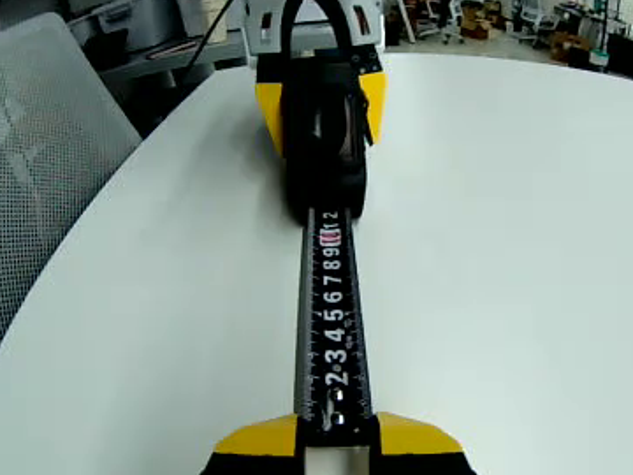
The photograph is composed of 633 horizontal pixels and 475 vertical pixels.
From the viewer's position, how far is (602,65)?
10.506 feet

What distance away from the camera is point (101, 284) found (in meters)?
0.197

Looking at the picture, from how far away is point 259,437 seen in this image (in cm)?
8.7

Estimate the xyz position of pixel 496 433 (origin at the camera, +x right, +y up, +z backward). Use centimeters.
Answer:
(6.6, -7.3, -11.2)

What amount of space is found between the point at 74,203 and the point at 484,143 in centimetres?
36.4

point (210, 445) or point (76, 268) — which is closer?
point (210, 445)

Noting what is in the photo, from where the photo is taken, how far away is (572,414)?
0.361 feet

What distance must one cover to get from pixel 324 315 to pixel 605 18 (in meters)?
5.559

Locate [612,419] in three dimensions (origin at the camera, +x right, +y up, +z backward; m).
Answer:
(0.120, -0.075, -0.102)

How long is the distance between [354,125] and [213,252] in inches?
4.17

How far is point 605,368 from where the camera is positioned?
0.396ft

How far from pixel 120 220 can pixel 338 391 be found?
8.06 inches

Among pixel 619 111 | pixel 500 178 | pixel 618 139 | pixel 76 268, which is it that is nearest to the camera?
pixel 76 268

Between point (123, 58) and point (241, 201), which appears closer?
point (241, 201)

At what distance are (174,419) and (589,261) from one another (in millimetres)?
226

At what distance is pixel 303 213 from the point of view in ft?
0.703

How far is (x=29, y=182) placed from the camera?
0.240 metres

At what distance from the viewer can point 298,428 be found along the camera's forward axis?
0.093 metres

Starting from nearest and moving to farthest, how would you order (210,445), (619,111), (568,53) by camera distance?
(210,445), (619,111), (568,53)

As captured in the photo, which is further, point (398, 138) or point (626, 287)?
point (398, 138)

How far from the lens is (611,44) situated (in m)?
3.060

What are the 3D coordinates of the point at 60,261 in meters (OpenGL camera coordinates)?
(-0.182, -0.016, -0.219)

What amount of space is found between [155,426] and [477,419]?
0.128 m
